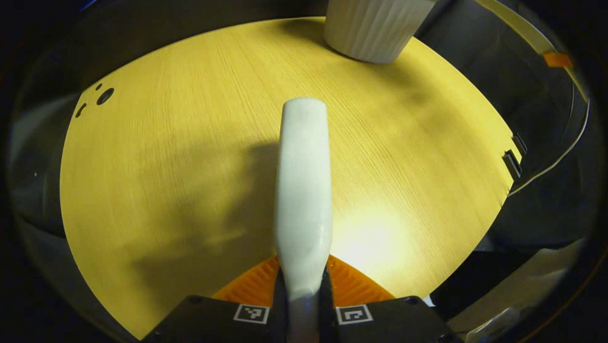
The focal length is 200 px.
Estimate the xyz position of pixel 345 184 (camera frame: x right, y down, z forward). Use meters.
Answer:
(0.047, 0.017, 0.218)

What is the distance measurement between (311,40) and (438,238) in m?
0.449

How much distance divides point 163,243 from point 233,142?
0.510 feet

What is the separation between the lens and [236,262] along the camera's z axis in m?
0.171

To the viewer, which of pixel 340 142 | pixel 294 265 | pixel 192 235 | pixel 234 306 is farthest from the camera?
pixel 340 142

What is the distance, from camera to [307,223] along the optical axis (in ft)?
0.327

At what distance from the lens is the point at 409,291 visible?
0.178 m

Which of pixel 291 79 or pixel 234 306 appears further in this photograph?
pixel 291 79

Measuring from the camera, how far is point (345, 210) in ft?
0.682

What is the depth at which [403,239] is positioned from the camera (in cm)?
20.3

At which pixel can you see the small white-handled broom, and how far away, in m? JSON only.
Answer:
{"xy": [303, 200], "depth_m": 0.104}

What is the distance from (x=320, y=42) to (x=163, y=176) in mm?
385

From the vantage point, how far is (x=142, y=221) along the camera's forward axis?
0.536 feet

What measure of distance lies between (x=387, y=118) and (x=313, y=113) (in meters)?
0.182

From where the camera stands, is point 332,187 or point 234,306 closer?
point 234,306

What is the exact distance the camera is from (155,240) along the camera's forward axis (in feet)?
0.525

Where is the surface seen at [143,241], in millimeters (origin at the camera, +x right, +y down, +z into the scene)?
(-180, 92, 156)

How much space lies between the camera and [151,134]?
199 millimetres

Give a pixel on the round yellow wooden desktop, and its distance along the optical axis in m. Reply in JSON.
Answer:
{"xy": [165, 144], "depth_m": 0.199}
